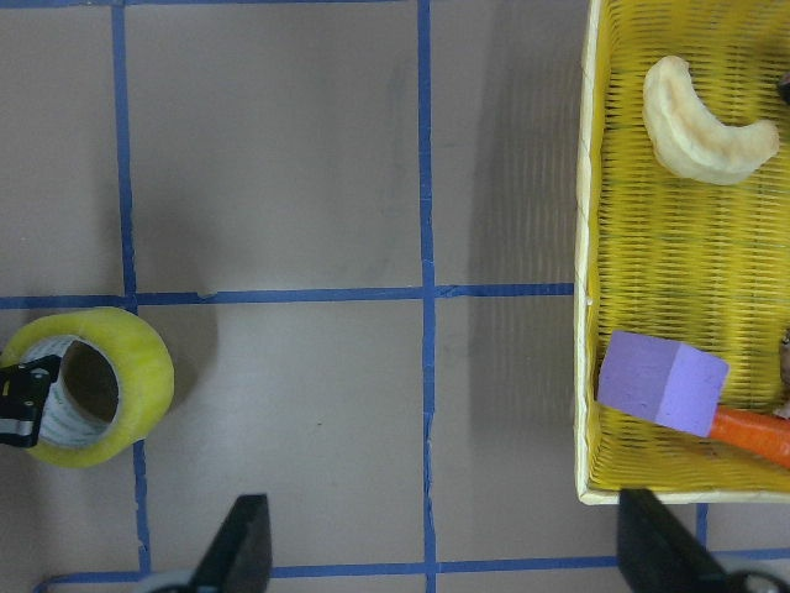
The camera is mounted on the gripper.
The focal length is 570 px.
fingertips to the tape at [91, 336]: 13.2 inches
